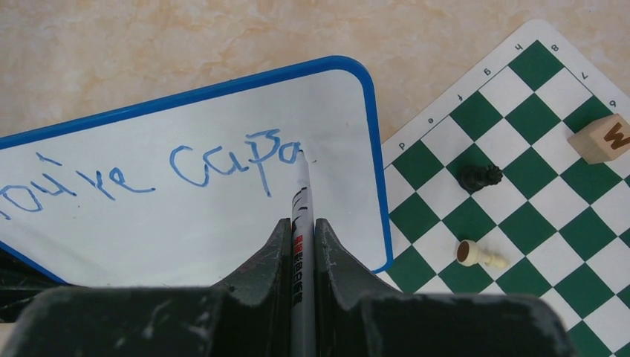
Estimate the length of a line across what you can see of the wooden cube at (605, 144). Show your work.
True span: about 3.6 cm
Edge pixels: (591, 122), (615, 158)
Span in pixels = sqrt((615 - 591)^2 + (158 - 122)^2) = 43 px
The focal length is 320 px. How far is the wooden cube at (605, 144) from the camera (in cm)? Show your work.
Distance from the camera = focal length * true span / span in pixels = 320 * 3.6 / 43 = 26.8 cm
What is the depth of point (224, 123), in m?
0.18
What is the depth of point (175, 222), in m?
0.24
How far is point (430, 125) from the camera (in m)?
0.32
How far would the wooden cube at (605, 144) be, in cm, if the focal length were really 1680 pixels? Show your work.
Distance from the camera = focal length * true span / span in pixels = 1680 * 3.6 / 43 = 140.7 cm
